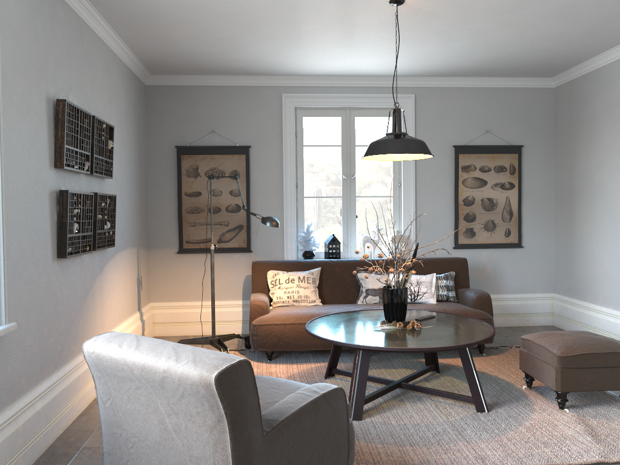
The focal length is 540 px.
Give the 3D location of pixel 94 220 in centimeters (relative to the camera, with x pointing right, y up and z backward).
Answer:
(-152, 6, -379)

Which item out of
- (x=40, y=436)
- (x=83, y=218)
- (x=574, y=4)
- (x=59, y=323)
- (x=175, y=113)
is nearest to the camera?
(x=40, y=436)

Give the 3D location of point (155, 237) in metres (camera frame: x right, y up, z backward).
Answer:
(-1.63, -0.09, -5.69)

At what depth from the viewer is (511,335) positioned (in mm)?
5529

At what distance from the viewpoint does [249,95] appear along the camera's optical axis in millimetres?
5725

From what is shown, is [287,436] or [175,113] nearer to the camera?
[287,436]

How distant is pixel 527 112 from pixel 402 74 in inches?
58.7

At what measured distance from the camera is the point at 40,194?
3.02 meters

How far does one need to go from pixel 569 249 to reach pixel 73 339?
4.87 m

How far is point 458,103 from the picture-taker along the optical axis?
5896mm

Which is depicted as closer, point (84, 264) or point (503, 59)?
point (84, 264)

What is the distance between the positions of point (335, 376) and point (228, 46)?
9.57ft

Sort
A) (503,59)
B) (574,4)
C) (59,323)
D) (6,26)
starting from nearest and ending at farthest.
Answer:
1. (6,26)
2. (59,323)
3. (574,4)
4. (503,59)

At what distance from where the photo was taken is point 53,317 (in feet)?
10.4

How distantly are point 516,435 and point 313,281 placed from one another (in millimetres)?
2396

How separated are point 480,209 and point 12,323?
4.74 m

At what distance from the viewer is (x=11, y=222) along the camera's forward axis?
2675 millimetres

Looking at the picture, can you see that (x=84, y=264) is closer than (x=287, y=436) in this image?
No

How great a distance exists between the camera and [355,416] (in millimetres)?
3282

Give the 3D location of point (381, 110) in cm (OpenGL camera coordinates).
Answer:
(78, 130, -587)

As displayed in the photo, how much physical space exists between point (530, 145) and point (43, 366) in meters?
5.22

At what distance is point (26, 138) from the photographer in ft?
9.39

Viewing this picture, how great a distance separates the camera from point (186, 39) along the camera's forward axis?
4.46 metres
